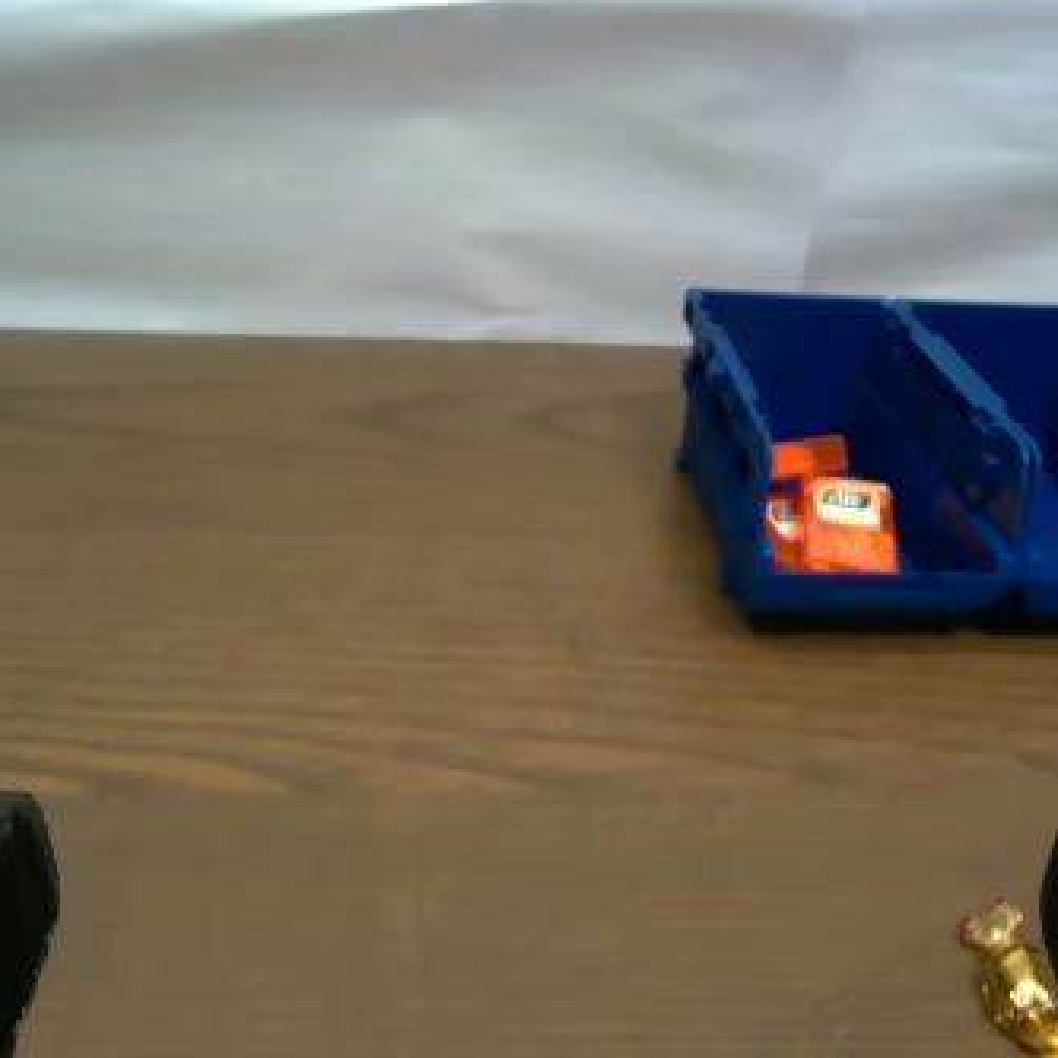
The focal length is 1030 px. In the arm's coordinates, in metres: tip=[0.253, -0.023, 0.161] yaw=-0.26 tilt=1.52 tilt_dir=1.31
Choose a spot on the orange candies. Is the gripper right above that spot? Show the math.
Orange candies: pixel (834, 513)
Going straight down, the gripper lands: below the picture
Error right in the picture ≈ 0.111 m
Error up in the picture ≈ 0.293 m
Picture right, in the arm's axes = (cos(yaw), sin(yaw)) = (cos(-0.26), sin(-0.26)) = (0.966, -0.257)
Picture up, in the arm's axes = (-sin(yaw), cos(yaw)) = (0.257, 0.966)
Move = error right · picture right + error up · picture up = 0.111 · (0.966, -0.257) + 0.293 · (0.257, 0.966) = (0.183, 0.255) m
New position = tip + move = (0.253, -0.023) + (0.183, 0.255) = (0.436, 0.232) m
Distance to move = √(0.183² + 0.255²) = 0.314 m
Lined up (within 0.02 m)? 0.314 ≥ 0.02, so no
